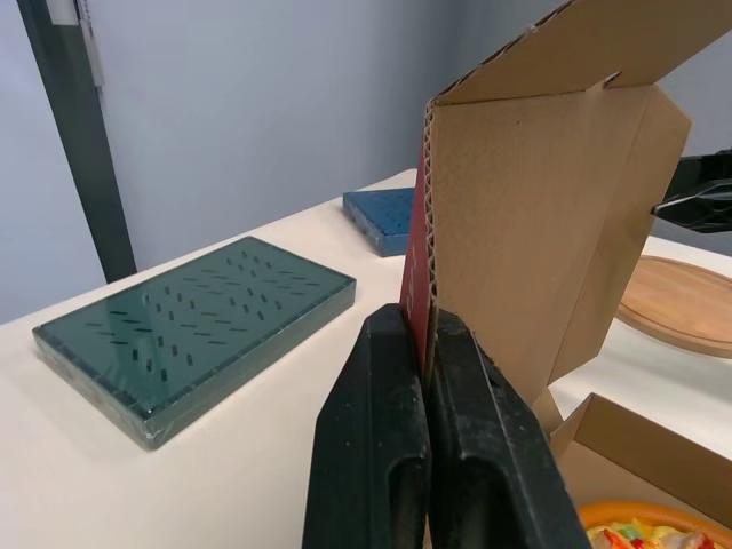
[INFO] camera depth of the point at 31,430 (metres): 0.32
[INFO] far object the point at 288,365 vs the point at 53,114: point at 53,114
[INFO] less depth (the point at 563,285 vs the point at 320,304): point at 563,285
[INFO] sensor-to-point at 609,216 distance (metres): 0.24
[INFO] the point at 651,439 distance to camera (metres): 0.29
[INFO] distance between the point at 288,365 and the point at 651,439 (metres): 0.27
